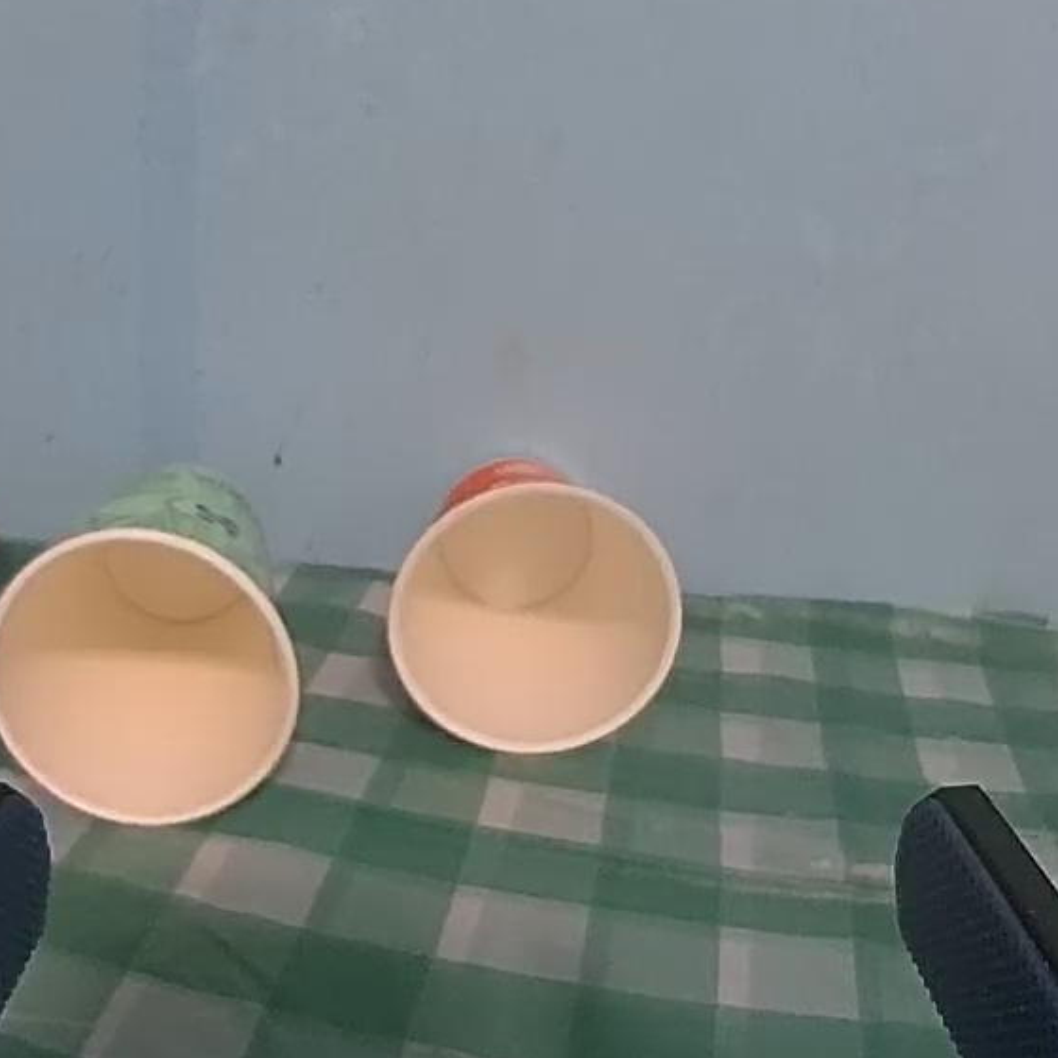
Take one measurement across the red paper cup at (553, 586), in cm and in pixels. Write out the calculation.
True size ~ 8.6 cm
Edges: (467, 742), (604, 496)
Size in the image = sqrt((604 - 467)**2 + (742 - 496)**2) = 282 px
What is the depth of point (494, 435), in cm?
43.9
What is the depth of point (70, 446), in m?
0.458
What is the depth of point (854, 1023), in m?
0.244
